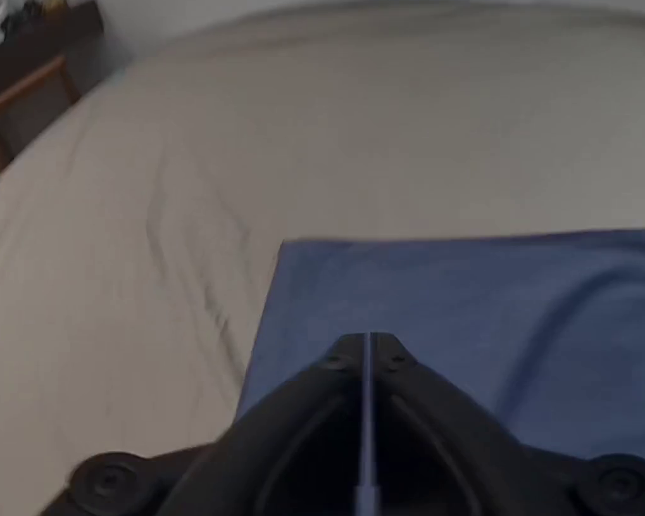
From where this photo was taken, how far away is point x=459, y=340 (mm)? Roughly is fine. Format: JSON
Answer: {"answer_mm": 210}
Estimate depth: point x=139, y=213. [mm] Roughly is fine. Format: JSON
Answer: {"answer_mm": 340}
Is point x=302, y=346 nearer the camera than point x=395, y=246, or is it the reverse? Format: JSON
Answer: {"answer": "point x=302, y=346"}
Please give distance of point x=93, y=342 from point x=395, y=246. [mm] Roughly is fine. Format: JSON
Answer: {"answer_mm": 249}
Depth of point x=119, y=8 from the viewer (mm)? Roughly is fine. Format: JSON
Answer: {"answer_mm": 950}
Find the depth of point x=93, y=342. [mm] Roughly is fine. Format: JSON
Answer: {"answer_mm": 250}
Are the camera and point x=353, y=389 separated by more than 200 mm? Format: JSON
Answer: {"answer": false}
